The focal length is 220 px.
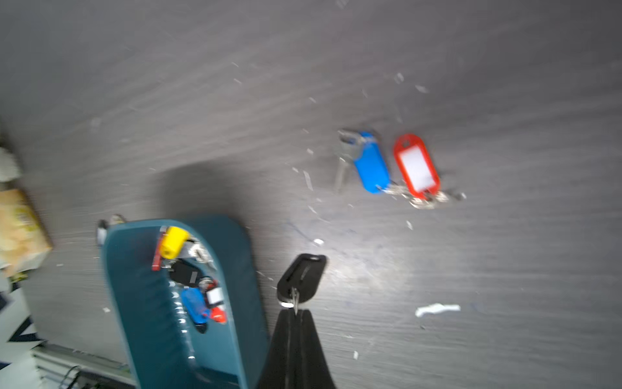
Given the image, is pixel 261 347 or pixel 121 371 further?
pixel 121 371

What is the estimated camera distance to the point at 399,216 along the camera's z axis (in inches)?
7.20

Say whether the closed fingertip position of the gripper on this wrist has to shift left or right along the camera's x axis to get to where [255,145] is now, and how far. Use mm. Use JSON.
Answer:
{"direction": "left", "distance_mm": 47}

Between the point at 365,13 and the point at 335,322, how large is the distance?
0.259 metres

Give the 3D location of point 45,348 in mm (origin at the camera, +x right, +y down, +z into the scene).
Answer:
(-603, 337, 512)

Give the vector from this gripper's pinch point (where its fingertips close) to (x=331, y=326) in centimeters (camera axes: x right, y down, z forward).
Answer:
(3.1, 7.6, 13.2)

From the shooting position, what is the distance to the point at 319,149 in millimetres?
198

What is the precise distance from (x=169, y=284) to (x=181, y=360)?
0.320ft

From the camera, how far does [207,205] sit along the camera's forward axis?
262 millimetres

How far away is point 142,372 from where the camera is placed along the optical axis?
0.251 m

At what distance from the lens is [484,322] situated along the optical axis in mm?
173

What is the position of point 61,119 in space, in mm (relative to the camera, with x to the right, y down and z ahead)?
(-381, -113, 345)

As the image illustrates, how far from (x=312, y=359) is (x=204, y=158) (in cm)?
23.4

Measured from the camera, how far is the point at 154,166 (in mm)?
284

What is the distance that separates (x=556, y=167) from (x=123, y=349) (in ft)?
2.103

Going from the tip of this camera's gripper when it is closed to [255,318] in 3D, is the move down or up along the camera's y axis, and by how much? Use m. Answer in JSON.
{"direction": "down", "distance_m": 0.067}

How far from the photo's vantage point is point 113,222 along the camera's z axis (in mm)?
345

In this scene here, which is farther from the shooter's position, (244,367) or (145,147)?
(145,147)

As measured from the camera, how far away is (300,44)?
18.8 cm

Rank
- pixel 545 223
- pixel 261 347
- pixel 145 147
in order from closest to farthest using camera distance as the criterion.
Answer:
pixel 545 223 → pixel 261 347 → pixel 145 147

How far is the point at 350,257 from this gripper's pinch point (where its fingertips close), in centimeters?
12.0

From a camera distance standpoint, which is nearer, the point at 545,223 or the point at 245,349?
the point at 545,223

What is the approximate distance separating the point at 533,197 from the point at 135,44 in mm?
410

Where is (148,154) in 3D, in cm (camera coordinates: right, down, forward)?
(-20.0, -5.0, 28.5)

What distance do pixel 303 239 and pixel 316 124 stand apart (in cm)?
10.4

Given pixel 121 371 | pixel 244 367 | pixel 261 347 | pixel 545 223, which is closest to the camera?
pixel 545 223

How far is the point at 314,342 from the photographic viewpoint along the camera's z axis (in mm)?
72
